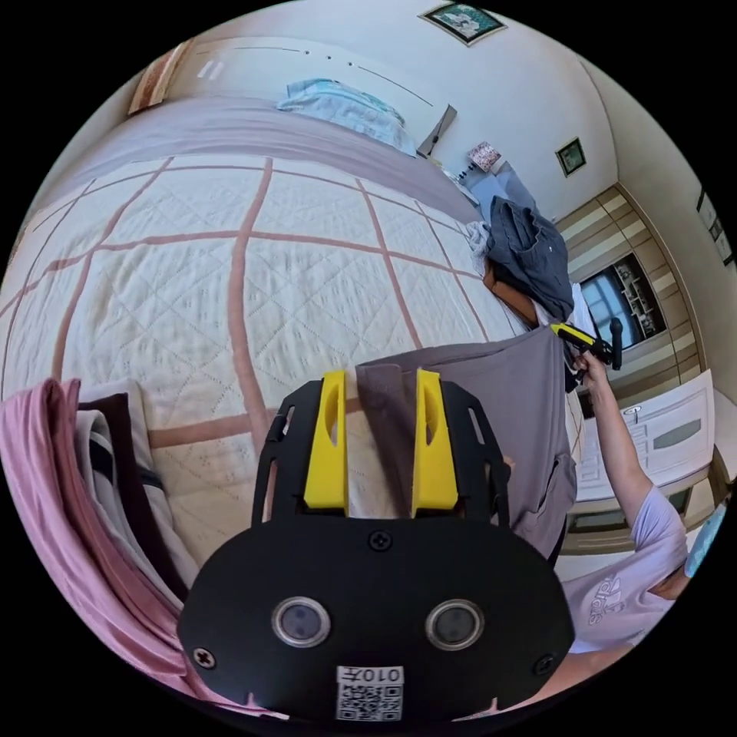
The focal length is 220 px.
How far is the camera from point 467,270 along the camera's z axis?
0.46 meters

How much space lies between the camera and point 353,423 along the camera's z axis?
0.621 feet

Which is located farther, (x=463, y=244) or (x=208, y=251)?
(x=463, y=244)

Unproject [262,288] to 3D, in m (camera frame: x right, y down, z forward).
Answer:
(-0.106, -0.085, 0.184)

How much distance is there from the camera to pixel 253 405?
150mm

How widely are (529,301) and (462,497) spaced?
64.9 cm

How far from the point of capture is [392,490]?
187 millimetres

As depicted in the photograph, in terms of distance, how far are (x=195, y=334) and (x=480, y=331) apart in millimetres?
433

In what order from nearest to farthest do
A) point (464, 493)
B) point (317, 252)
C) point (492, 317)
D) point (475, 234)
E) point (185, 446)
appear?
point (464, 493) → point (185, 446) → point (317, 252) → point (492, 317) → point (475, 234)

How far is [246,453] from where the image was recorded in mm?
137

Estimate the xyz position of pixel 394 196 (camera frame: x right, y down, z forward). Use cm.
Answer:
(5.7, -44.7, 42.5)

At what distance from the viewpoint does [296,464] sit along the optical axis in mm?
72

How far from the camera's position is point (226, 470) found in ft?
0.41

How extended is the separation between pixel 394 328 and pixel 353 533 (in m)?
0.23

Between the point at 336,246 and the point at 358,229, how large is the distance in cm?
7.8

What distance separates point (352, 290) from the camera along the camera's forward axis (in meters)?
0.24

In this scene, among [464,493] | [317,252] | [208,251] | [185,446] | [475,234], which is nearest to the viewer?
[464,493]

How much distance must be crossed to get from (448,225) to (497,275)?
23.5 centimetres

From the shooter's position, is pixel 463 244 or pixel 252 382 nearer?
pixel 252 382

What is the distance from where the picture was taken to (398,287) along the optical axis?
28.8 cm

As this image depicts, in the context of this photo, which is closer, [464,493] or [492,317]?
[464,493]

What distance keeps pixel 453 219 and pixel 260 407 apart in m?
0.81

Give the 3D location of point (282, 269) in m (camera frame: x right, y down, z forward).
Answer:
(-0.094, -0.114, 0.202)
